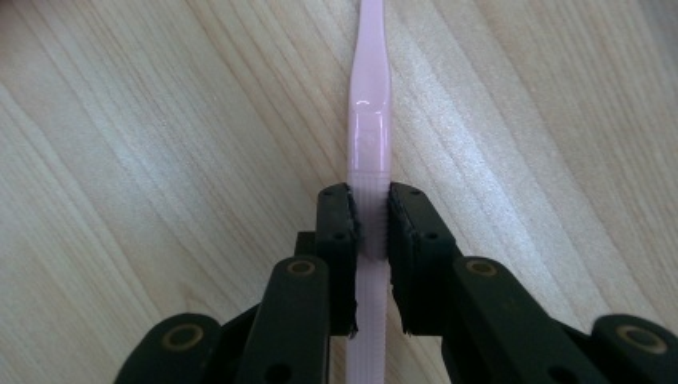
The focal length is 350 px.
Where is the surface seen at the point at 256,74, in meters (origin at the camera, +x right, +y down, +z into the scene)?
(-0.026, -0.038, 0.112)

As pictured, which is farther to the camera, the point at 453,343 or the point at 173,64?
the point at 173,64

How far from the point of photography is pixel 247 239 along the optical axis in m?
0.12

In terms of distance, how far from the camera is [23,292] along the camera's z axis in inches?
4.97

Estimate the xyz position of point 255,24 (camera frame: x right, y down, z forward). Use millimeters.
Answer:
(-26, -53, 110)

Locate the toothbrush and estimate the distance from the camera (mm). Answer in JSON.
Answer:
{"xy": [368, 152], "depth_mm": 91}

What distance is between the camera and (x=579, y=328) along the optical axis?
0.386ft

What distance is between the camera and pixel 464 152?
0.11 meters

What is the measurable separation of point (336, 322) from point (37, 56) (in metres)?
0.13

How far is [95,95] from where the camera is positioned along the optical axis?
0.377 ft

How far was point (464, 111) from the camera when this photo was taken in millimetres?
110

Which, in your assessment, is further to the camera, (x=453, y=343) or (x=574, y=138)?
(x=574, y=138)

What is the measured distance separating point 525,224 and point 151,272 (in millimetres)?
129

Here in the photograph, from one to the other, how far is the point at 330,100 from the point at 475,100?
4.6 centimetres

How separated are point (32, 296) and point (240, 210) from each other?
0.09 meters

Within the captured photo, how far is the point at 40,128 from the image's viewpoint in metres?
0.12

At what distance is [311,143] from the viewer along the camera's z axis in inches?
4.48

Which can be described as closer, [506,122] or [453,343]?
[453,343]
